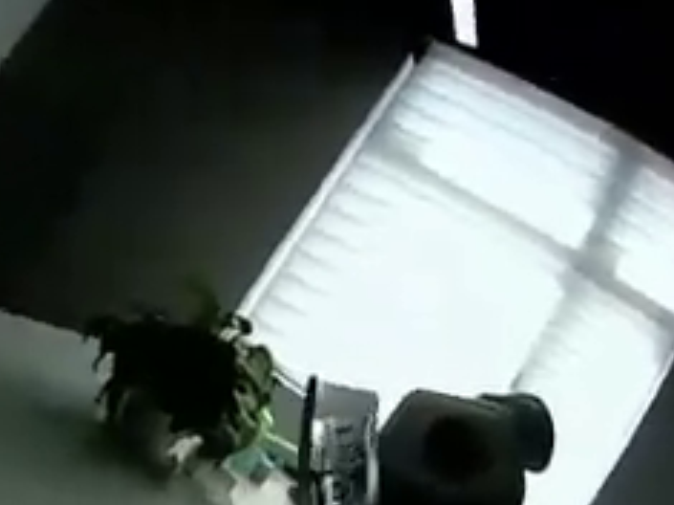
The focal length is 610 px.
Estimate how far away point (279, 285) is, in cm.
281.6
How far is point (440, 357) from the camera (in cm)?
254.5
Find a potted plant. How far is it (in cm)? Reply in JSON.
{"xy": [190, 374], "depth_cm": 111.7}
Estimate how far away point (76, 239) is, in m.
3.04
